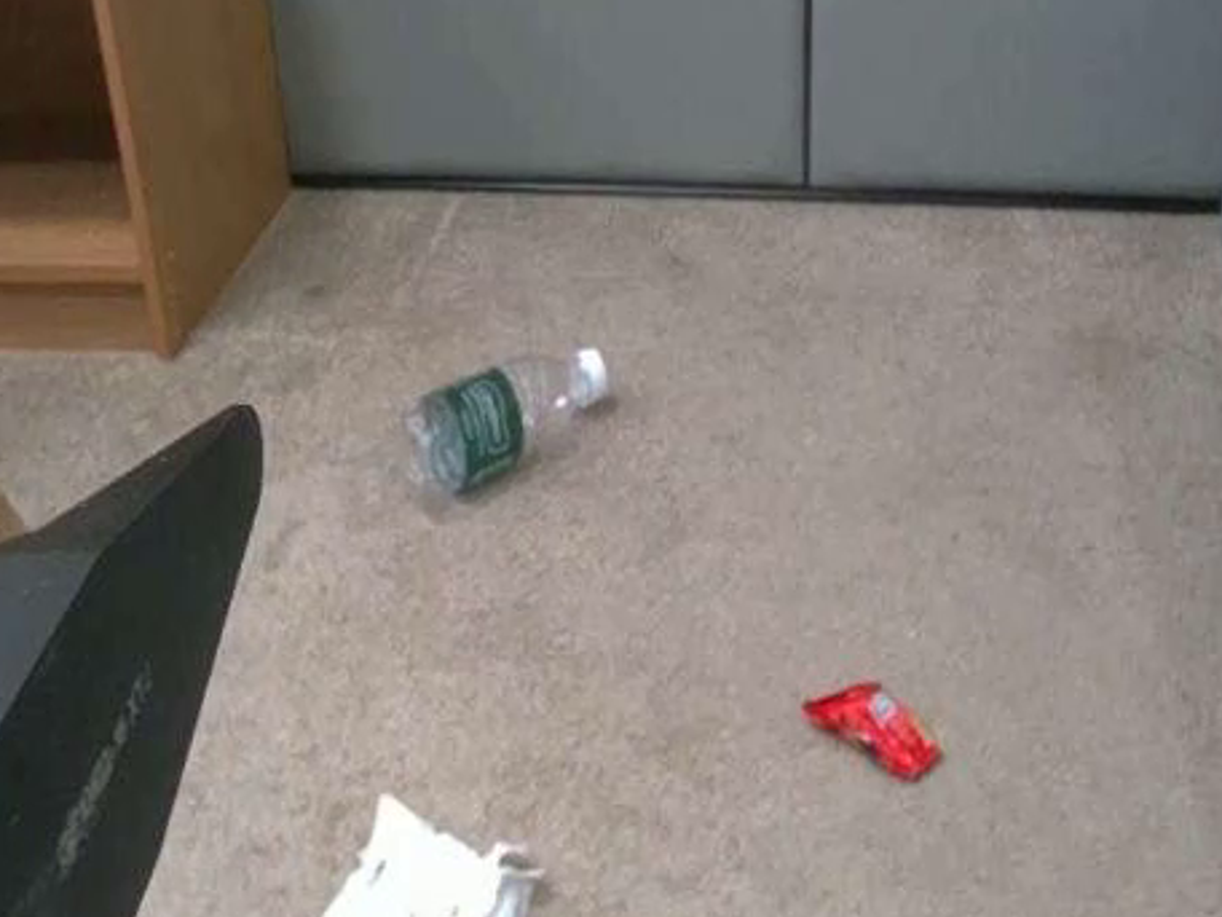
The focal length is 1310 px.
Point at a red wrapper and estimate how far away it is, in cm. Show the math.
Position in the image: (858, 709)
Edges: (833, 695), (936, 762)
Size in pixels = √((936 − 833)² + (762 − 695)²) = 123 px
Physical size ≈ 6.8 cm
Depth = focal length × physical size / size in pixels = 1310 × 6.8 / 123 = 72.4 cm
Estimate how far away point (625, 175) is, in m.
1.33
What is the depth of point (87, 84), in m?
1.34
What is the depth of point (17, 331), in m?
1.14
